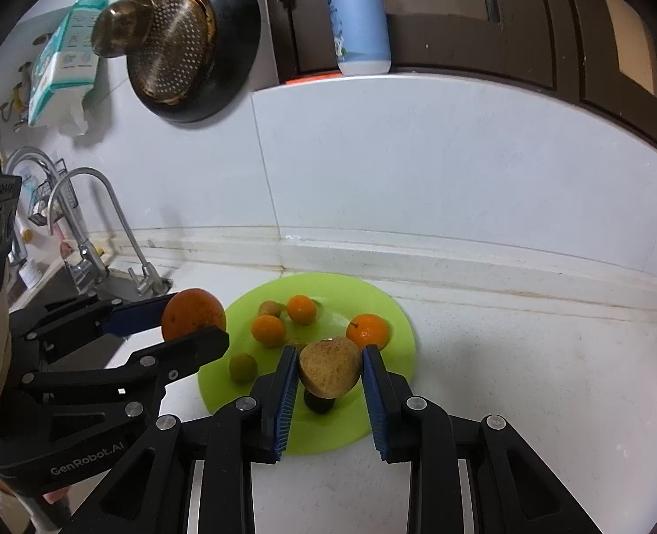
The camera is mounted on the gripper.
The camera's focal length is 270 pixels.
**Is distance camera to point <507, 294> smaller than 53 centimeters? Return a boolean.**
true

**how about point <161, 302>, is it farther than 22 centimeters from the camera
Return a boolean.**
false

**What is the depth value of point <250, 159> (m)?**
0.313 meters.

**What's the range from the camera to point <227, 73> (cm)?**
Around 22.3 centimeters.

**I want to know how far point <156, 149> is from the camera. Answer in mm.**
338 millimeters or so.

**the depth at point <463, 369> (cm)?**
22.8 centimeters, roughly.

